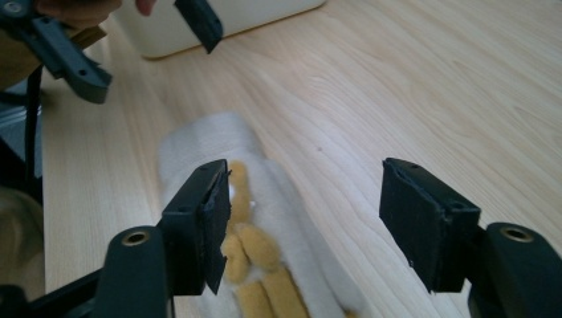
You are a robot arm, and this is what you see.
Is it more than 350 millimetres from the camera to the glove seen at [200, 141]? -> no
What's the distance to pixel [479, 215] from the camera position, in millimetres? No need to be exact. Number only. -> 67
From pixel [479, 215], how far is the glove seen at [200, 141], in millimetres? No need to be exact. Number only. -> 198
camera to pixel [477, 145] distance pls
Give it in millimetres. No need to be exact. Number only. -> 246
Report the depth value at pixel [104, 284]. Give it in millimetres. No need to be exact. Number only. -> 53
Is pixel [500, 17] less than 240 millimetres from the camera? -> no
